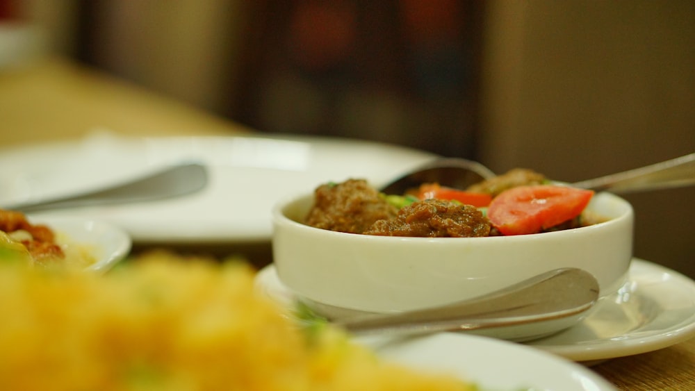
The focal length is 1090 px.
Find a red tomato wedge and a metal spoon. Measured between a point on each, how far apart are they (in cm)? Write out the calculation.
Red tomato wedge: pixel (536, 207), depth: about 39.0 cm
Metal spoon: pixel (493, 308), depth: about 34.8 cm
Gap across the image: about 3.8 cm
Depth gap = 39.0 - 34.8 = 4.2 cm
Total distance = sqrt(gap across the image^2 + depth gap^2) = sqrt(3.8^2 + 4.2^2) = 5.7 cm
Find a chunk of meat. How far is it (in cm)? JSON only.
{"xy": [434, 221], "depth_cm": 37.9}
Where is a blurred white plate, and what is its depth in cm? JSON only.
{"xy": [90, 239], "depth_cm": 45.9}
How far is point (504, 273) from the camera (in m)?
0.361
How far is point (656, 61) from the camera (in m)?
0.558
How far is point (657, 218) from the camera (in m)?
0.555
